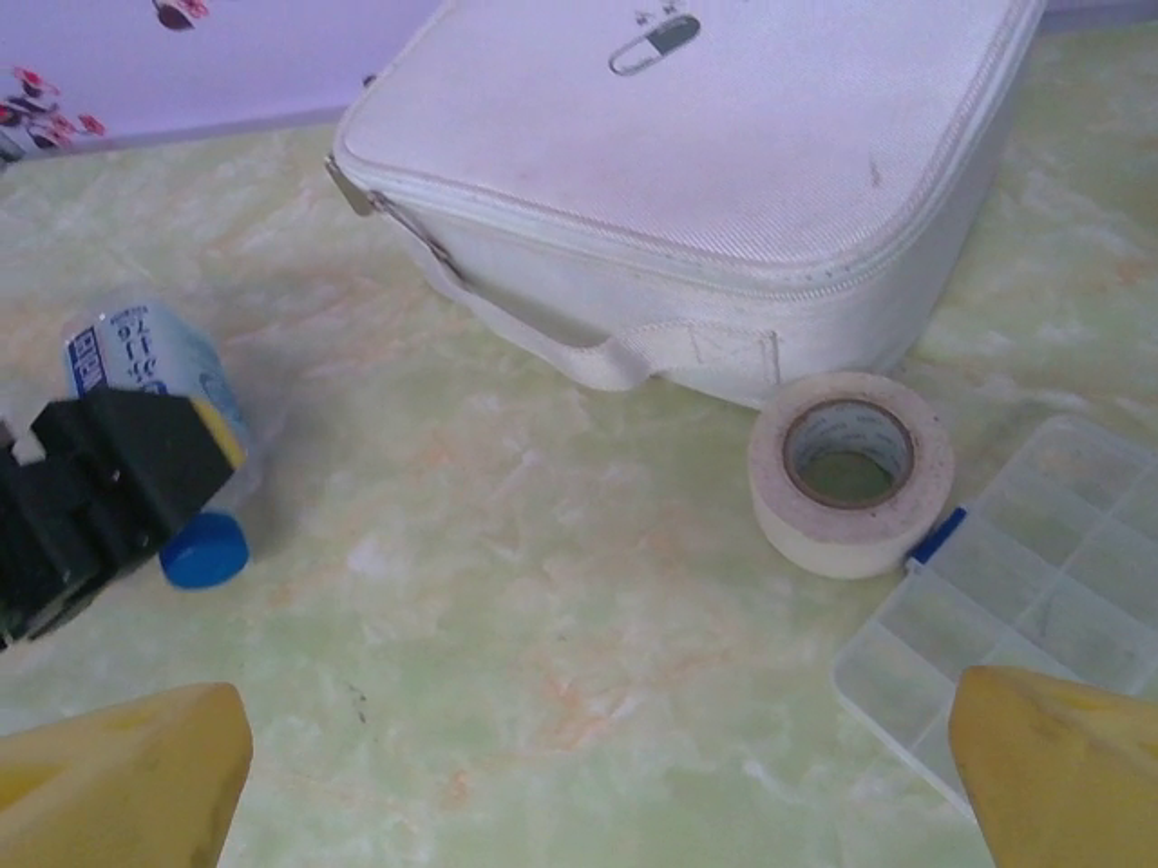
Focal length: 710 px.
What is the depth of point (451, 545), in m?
0.30
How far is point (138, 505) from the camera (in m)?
0.24
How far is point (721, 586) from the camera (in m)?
0.27
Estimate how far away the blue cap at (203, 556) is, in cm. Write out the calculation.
Actual size ≈ 3.2 cm
Edge pixels: (175, 585), (238, 522)
Size in pixels = sqrt((238 - 175)^2 + (585 - 522)^2) = 89 px
Distance = focal length * actual size / size in pixels = 710 * 3.2 / 89 = 25.5 cm
